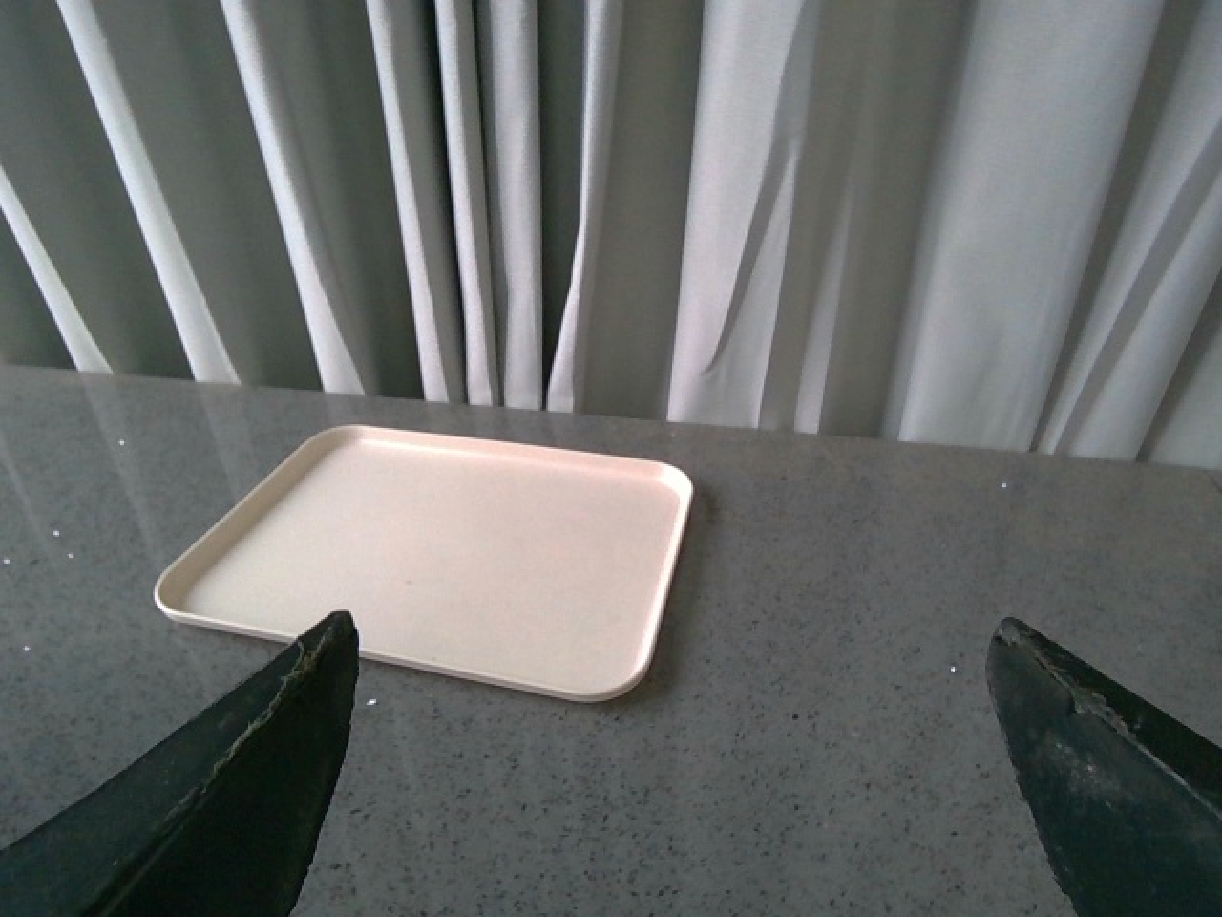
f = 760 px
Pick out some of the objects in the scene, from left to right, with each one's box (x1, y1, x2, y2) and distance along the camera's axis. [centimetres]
grey curtain: [0, 0, 1222, 468]; 50.9 cm
beige plastic tray: [155, 426, 693, 701]; 49.0 cm

